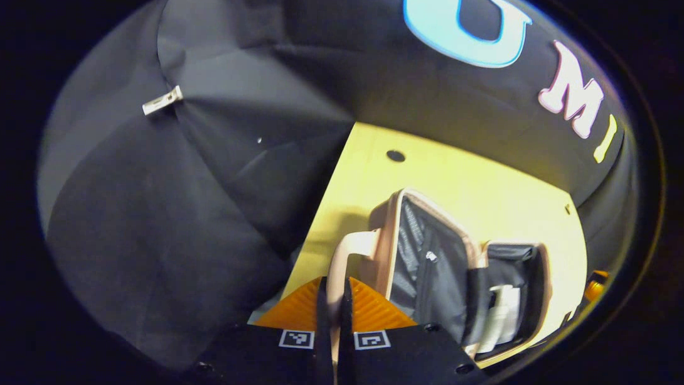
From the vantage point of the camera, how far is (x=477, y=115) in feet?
1.350

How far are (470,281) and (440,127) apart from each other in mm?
452

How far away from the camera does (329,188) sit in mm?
449

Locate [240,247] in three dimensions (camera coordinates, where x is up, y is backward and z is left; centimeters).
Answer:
(-16.6, -47.0, 26.8)

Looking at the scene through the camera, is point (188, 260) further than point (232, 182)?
No

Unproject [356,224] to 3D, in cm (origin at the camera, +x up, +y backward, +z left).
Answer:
(-7.0, -39.0, -2.8)

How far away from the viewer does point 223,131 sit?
0.390 meters

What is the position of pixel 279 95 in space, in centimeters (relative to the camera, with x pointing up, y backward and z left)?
(26.6, -42.6, 15.2)

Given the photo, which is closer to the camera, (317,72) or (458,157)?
(317,72)

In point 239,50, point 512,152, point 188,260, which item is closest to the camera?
point 239,50

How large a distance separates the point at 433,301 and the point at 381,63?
516mm

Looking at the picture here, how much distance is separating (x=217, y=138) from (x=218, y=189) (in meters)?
0.135

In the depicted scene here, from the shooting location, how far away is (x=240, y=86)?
0.347m

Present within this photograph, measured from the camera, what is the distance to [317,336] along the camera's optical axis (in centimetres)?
6.3

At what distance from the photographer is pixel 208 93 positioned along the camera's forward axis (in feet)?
1.008

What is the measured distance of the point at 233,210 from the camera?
0.459 meters

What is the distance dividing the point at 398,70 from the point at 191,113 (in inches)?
18.15

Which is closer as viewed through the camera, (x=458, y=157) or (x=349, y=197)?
(x=349, y=197)

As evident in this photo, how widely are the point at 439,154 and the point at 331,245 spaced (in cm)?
45.8

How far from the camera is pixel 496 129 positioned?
0.424 meters

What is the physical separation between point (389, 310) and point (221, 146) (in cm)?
47.7

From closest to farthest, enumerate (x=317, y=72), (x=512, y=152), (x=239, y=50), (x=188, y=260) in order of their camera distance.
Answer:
(x=239, y=50) → (x=188, y=260) → (x=317, y=72) → (x=512, y=152)

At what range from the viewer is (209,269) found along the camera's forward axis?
385 mm
